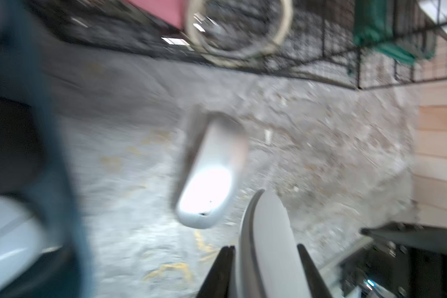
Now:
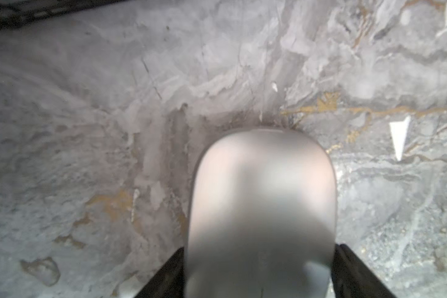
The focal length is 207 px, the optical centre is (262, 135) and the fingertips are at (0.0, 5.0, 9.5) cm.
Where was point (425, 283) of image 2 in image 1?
[273, 200]
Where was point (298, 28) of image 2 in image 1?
[243, 91]
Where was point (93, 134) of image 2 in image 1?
[164, 104]
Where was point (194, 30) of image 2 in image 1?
[212, 80]
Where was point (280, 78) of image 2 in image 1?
[235, 104]
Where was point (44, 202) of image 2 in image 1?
[129, 128]
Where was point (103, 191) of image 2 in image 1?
[157, 129]
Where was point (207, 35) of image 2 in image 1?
[215, 83]
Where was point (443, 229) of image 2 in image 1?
[279, 176]
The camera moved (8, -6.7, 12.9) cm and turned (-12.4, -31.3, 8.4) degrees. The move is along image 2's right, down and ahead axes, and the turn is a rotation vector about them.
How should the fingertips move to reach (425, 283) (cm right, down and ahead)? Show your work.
Match in image 1: (273, 200)
Lens distortion: small
With the camera's turn undone = (273, 200) rotated by (12.4, 31.3, -8.4) degrees = (408, 149)
Parallax in y = 149 - 283 = -134 px
Pixels from centre = 149 - 135 = 14 px
Depth = (focal length × move down - pixels from centre × move ahead) / parallax = (207 × (-6.7) - 14 × 12.9) / (-134) = (-1386.9 - 180.6) / (-134) = -1567.5 / (-134) = 11.7 cm
Right of the camera ≈ 9.3 cm
Down from the camera ≈ 7.8 cm
From the fingertips = (right, down, depth) - fingertips = (9.3, 7.8, 11.7) - (0.0, 5.0, 9.5) = (9.3, 2.8, 2.2) cm
If I closed now, would that point be between the fingertips? no
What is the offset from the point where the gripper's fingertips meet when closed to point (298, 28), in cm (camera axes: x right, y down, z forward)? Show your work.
Match in image 1: (243, 91)
Lens distortion: small
With the camera's turn undone = (243, 91) rotated by (12.4, 31.3, -8.4) degrees = (355, 27)
Parallax in x = 355 - 298 = 57 px
Pixels from centre = 355 - 262 = 93 px
Depth = (focal length × move right - pixels from centre × move ahead) / parallax = (207 × 8 - 93 × 12.9) / 57 = (1656 - 1199.7) / 57 = 456.3 / 57 = 8.0 cm
Right of the camera ≈ 1.4 cm
Down from the camera ≈ -3.9 cm
From the fingertips = (right, down, depth) - fingertips = (1.4, -3.9, 8.0) - (0.0, 5.0, 9.5) = (1.4, -8.9, -1.5) cm
If I closed now, would that point be between the fingertips? no
